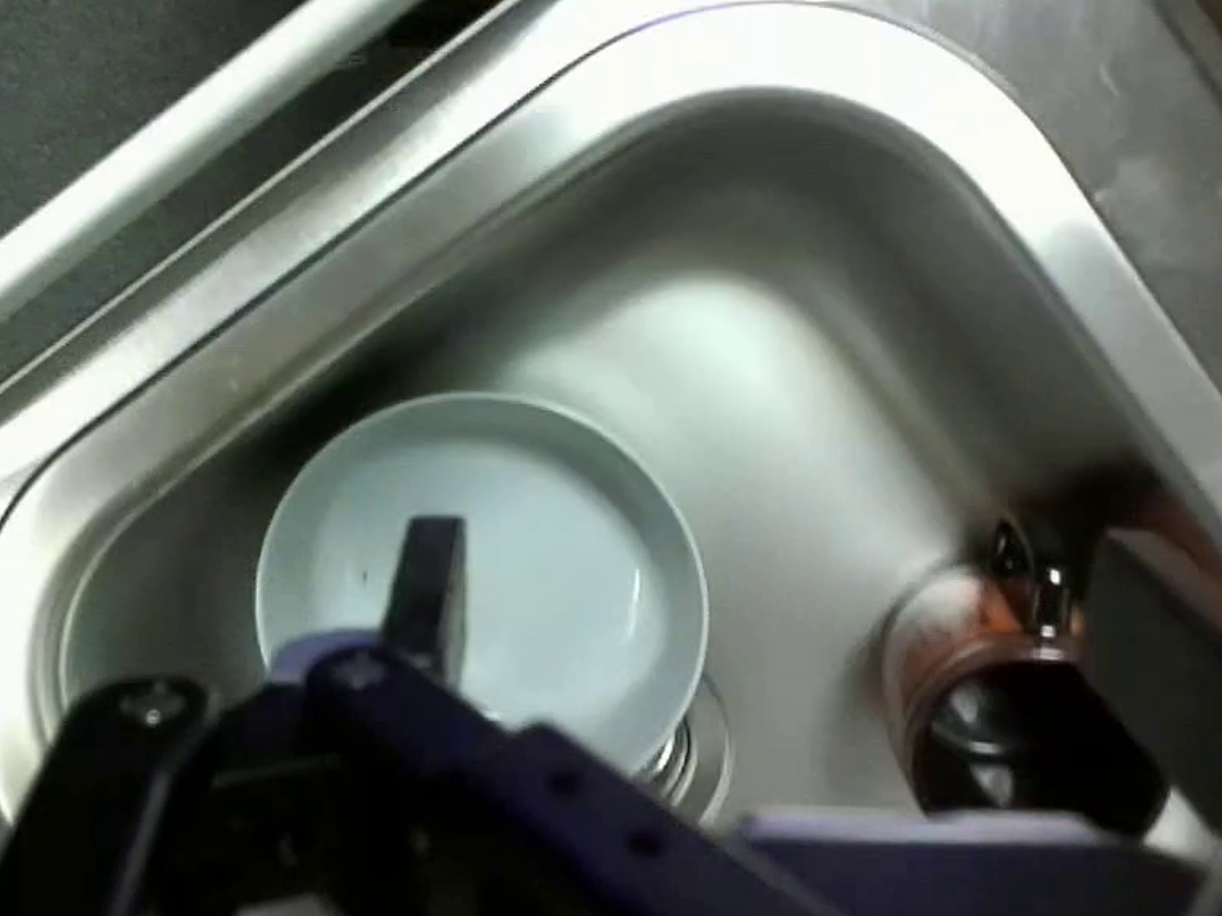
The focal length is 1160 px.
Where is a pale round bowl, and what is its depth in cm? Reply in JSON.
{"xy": [528, 550], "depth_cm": 51.2}
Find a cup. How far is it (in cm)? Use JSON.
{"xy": [964, 677], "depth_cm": 43.3}
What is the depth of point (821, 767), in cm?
52.6
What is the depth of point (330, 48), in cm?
29.4
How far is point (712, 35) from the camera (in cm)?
33.9
